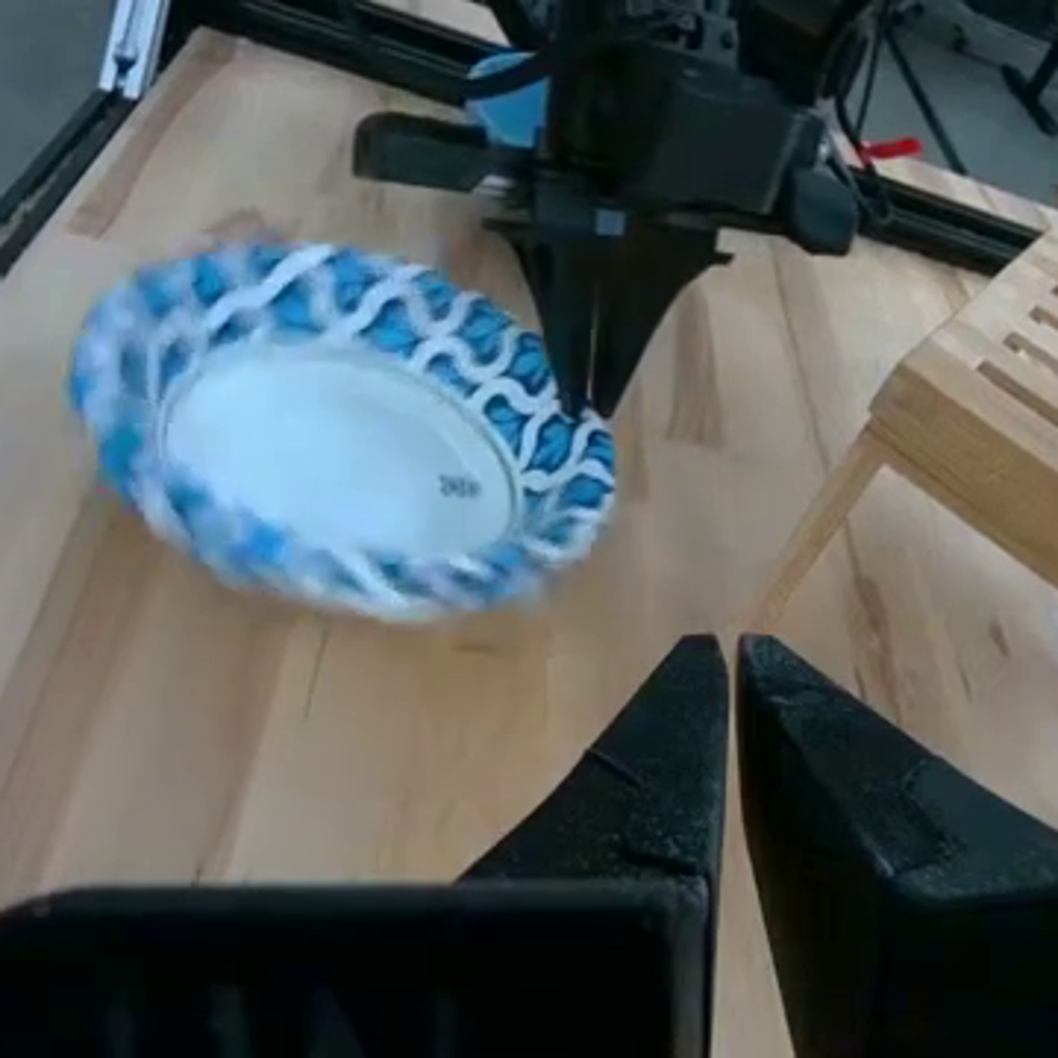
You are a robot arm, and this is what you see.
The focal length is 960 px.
Would someone who claims the patterned bowl near x=345, y=445 lies left of the image centre be mistaken? Answer: no
Is less or more of the patterned bowl near x=345, y=445 found on the photo's left half than on its right half? Answer: more
